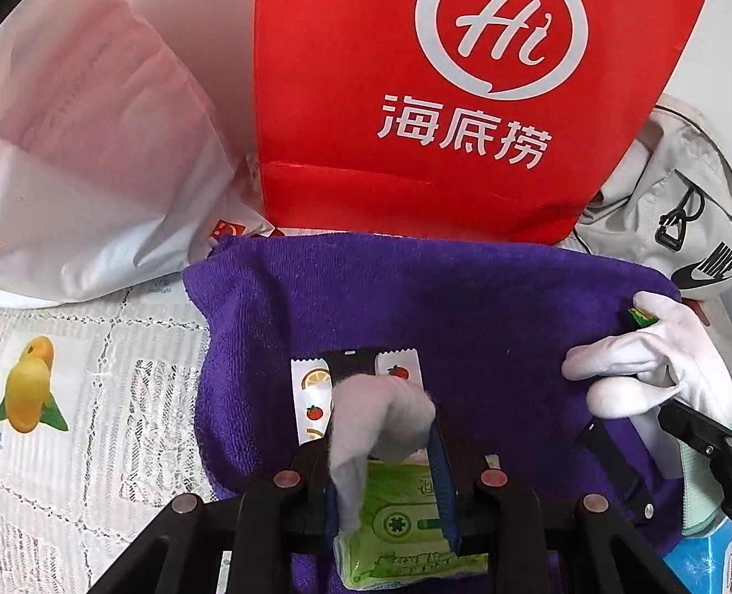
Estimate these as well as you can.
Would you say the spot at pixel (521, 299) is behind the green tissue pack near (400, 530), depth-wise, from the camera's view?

yes

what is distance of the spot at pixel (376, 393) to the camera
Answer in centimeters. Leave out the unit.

9.6

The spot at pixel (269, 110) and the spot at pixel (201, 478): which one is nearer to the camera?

spot at pixel (201, 478)

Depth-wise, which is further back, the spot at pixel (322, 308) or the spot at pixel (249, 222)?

spot at pixel (249, 222)

